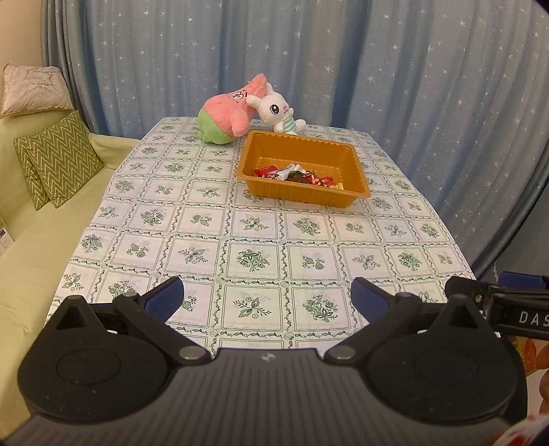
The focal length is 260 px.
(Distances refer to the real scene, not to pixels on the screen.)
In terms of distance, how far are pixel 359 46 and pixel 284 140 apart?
1.797 feet

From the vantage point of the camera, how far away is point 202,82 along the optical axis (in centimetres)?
93.8

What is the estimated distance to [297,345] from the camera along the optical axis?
1.010 feet

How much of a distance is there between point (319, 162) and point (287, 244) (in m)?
0.29

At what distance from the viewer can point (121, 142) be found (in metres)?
1.06

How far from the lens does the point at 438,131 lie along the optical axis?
83.0cm

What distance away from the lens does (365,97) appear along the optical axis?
85.6cm

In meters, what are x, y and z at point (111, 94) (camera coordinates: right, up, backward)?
(-0.822, 0.647, -1.047)

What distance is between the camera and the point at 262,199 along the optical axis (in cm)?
53.1

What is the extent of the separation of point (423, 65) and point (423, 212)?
0.62 meters

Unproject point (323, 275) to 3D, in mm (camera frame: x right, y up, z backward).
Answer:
(89, -93, -398)

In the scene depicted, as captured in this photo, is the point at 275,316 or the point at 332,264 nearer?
the point at 275,316

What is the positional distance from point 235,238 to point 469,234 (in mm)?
1327

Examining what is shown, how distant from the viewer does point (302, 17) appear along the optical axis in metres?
0.71

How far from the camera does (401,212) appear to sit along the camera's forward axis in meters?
0.54

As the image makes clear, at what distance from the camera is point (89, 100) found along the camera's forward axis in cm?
103.6

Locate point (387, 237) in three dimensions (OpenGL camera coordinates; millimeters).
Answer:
(242, -41, -477)

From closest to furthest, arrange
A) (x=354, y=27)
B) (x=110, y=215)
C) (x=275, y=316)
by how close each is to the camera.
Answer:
(x=275, y=316) < (x=110, y=215) < (x=354, y=27)

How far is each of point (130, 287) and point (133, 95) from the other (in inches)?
43.14

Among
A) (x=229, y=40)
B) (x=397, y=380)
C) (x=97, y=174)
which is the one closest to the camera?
(x=397, y=380)

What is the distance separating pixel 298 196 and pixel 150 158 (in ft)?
1.30

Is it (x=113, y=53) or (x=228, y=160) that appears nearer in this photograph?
(x=228, y=160)

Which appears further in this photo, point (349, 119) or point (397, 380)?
point (349, 119)
